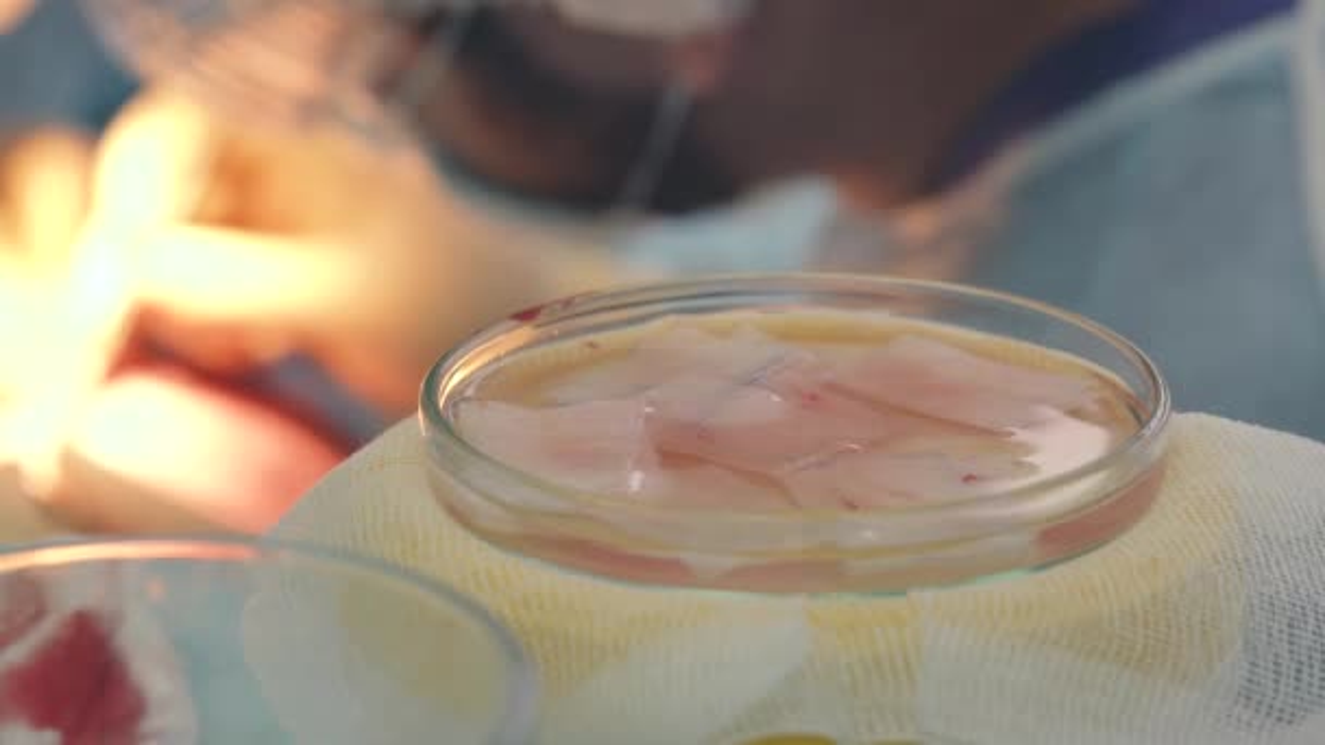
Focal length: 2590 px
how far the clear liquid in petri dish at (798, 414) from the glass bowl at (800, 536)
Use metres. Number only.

0.038

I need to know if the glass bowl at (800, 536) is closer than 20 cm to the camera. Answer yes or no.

no

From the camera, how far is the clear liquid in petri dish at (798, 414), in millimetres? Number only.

357

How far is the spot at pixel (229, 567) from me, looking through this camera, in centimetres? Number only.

31.9

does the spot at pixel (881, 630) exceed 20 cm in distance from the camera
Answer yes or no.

yes

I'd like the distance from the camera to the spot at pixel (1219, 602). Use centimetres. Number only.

34.9

